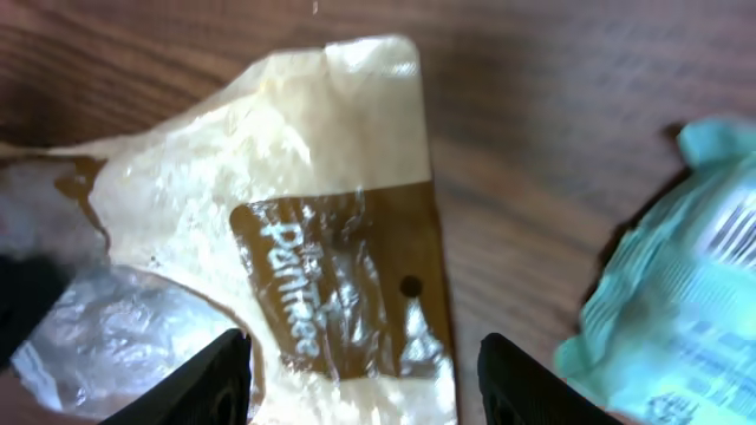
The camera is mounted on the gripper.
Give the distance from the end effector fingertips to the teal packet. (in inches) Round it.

Approx. 3 inches

